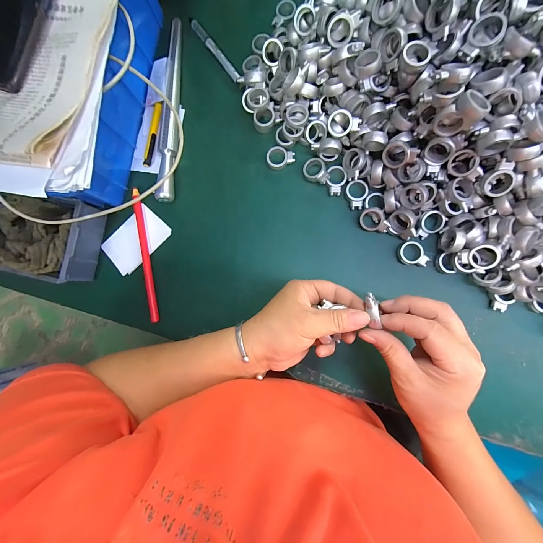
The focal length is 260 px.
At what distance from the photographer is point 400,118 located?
26.8 centimetres

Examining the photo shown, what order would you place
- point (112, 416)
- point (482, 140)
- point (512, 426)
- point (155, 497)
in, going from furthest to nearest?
point (512, 426), point (482, 140), point (112, 416), point (155, 497)

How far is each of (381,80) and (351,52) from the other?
0.043m

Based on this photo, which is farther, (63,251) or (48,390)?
(63,251)

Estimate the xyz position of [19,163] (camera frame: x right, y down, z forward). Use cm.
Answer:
(-21.4, -9.2, 22.3)

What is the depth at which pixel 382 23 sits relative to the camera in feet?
0.849

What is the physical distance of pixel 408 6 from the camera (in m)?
0.245

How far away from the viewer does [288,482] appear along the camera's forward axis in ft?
0.546

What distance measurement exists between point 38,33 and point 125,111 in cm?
8.6

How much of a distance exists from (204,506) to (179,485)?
0.053ft

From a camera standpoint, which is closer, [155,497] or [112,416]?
[155,497]

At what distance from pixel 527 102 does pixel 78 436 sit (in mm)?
424

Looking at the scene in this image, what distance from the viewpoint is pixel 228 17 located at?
0.364 metres

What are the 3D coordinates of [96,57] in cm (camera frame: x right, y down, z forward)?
(-15.6, -19.1, 23.4)

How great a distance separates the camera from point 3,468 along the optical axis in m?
0.128

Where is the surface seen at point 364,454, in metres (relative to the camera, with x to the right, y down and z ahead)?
(0.075, 0.146, 0.210)

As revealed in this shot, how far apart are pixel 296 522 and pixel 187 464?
71 millimetres

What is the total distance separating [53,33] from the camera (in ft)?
0.822

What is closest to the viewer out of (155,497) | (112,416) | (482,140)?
(155,497)

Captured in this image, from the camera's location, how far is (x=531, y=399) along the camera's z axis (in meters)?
0.283

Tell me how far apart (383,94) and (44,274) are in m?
0.419

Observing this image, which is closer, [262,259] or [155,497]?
[155,497]

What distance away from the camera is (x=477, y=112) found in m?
0.223
